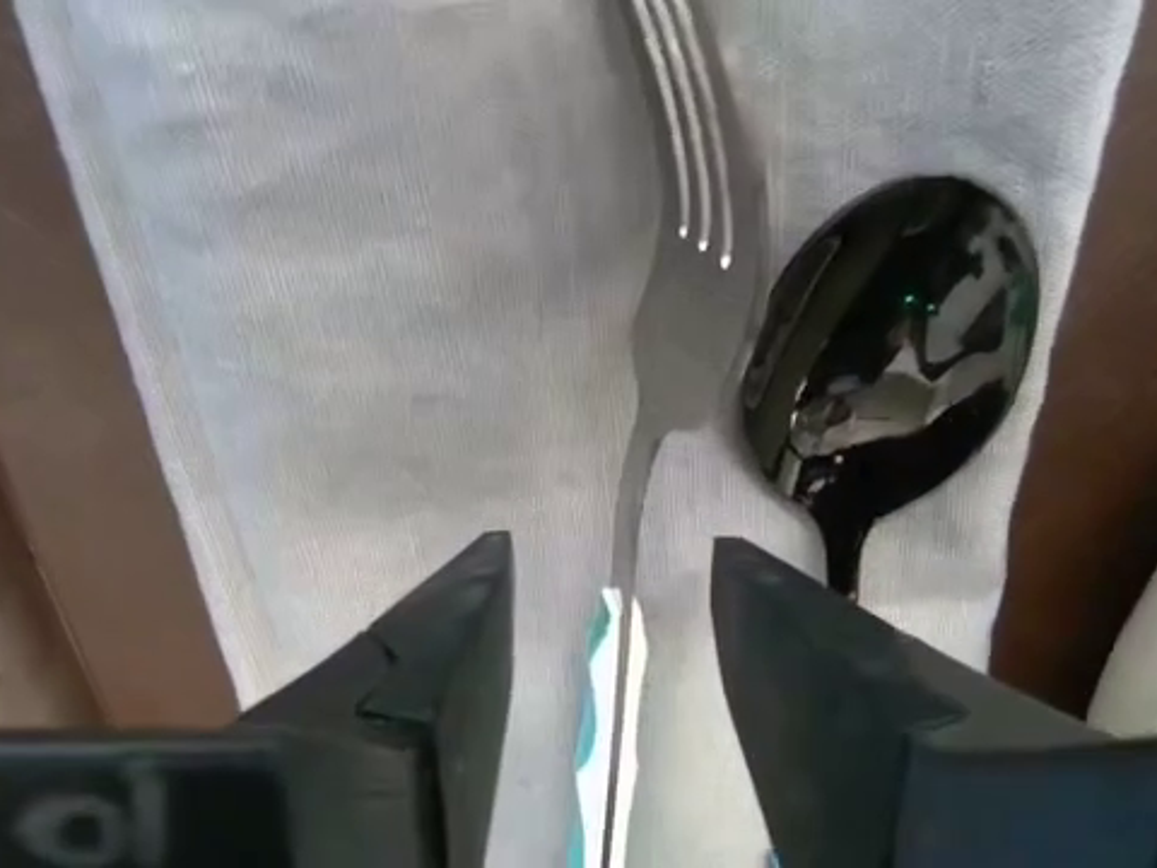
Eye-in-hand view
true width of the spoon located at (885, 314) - 4.5 centimeters
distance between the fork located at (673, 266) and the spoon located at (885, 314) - 2.8 centimeters
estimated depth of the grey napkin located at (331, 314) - 10.0 centimeters
